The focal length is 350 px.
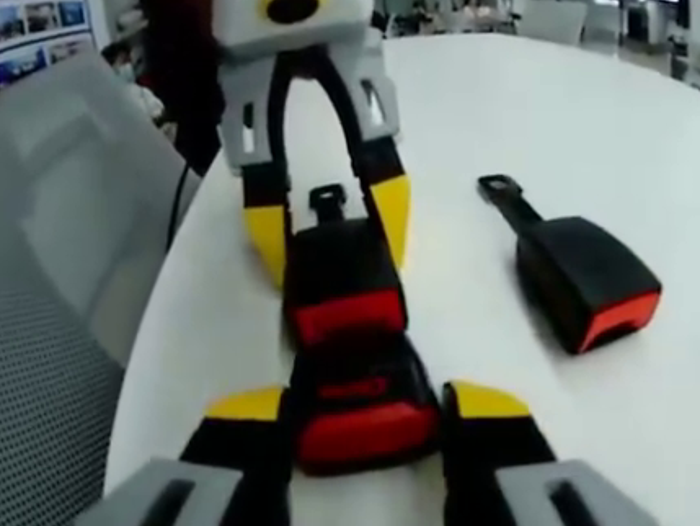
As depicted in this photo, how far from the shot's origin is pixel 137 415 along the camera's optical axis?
13.1 cm

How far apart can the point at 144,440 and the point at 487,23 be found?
4.895m

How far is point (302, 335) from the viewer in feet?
0.433

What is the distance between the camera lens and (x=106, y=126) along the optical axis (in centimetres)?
22.6

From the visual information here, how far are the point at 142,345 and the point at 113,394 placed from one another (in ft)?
0.131

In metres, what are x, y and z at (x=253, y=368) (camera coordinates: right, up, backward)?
(-0.044, -0.049, -0.149)

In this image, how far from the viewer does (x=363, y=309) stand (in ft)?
0.435

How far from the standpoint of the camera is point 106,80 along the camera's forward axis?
0.778 feet

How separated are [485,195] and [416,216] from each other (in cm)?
5.6

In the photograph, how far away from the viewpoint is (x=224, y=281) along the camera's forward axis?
197 mm

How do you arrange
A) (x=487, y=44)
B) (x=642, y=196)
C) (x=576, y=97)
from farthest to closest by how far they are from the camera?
1. (x=487, y=44)
2. (x=576, y=97)
3. (x=642, y=196)

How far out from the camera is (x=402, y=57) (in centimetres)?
76.0

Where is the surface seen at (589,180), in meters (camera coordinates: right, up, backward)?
(0.196, 0.064, -0.226)

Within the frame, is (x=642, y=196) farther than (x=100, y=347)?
Yes

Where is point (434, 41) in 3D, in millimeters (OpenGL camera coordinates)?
(305, 790, -1027)

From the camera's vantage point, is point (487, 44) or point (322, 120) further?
point (487, 44)

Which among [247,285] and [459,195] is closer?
[247,285]

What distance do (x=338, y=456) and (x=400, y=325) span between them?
57mm

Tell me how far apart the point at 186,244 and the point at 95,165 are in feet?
0.331

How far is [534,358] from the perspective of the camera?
130 millimetres

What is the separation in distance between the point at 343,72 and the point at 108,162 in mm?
203

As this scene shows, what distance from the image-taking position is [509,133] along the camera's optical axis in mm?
310

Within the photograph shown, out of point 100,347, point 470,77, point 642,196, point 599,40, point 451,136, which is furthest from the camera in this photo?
point 599,40
